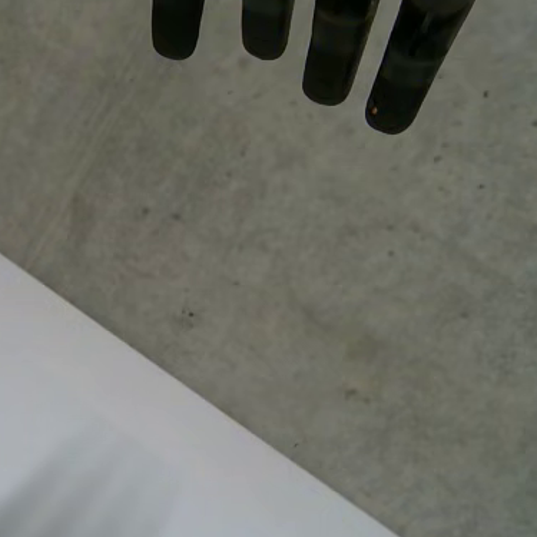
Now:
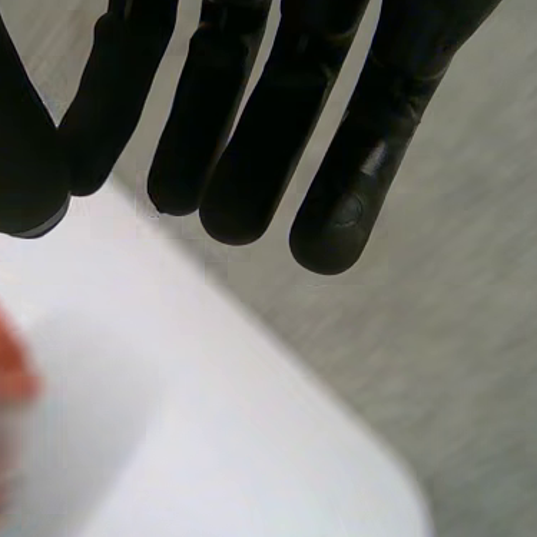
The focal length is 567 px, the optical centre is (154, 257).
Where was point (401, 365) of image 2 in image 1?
[435, 474]
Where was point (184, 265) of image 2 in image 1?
[210, 410]
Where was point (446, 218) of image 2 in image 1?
[442, 330]
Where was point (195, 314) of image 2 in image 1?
[234, 460]
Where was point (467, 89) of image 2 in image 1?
[434, 217]
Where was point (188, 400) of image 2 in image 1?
out of view
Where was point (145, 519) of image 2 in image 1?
out of view
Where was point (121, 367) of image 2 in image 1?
out of view
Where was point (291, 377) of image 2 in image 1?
[334, 504]
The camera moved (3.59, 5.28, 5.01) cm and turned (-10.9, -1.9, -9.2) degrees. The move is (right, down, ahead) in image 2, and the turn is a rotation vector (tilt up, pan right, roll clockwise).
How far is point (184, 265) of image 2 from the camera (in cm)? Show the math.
Same point in image 1: (210, 410)
Lens distortion: small
Without the rotation = (210, 410) rotated by (10.9, 1.9, 9.2) degrees = (211, 308)
Parallax in y = 308 - 265 = 43 px
Pixels from centre = 308 - 257 = 51 px
Depth = (focal length · move down - pixels from centre · move ahead) / parallax = (567 · 5.28 - 51 · 5.01) / 43 = (2993.76 - 255.51) / 43 = 2738.25 / 43 = 63.7 cm
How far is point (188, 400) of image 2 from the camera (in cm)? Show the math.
Same point in image 1: out of view, so can't triangulate
Depth ≈ 44.3 cm
